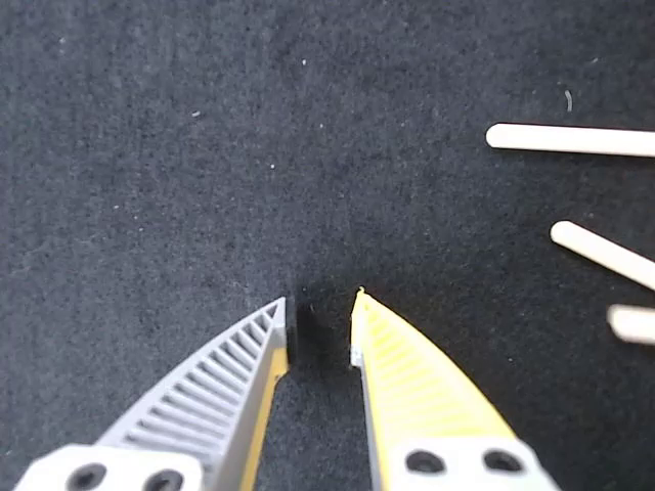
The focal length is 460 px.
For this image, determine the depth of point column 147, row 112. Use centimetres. Close to 12.5 centimetres.
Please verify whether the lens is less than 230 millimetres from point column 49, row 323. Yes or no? Yes.
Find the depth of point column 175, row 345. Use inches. It's roughly 5.1 inches from the lens.
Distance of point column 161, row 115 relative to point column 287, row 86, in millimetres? About 35 millimetres, straight-line.
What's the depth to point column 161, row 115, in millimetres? Point column 161, row 115 sits about 124 millimetres away.
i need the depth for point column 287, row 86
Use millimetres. Estimated at 120 millimetres.
